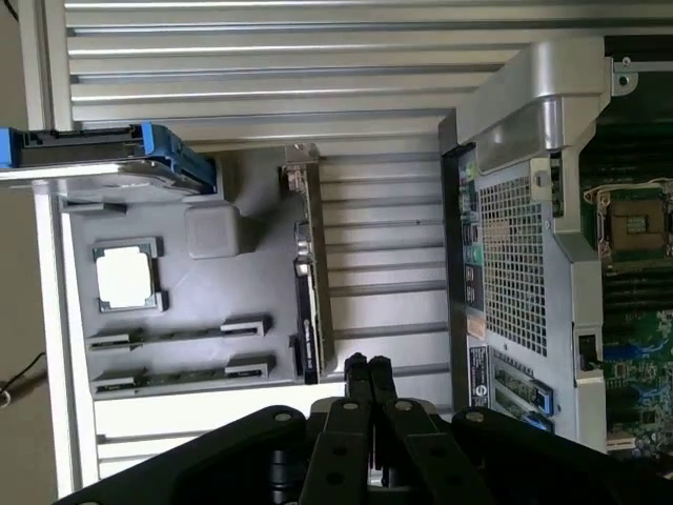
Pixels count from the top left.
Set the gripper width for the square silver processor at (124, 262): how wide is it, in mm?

46 mm

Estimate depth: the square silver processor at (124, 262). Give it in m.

0.342 m

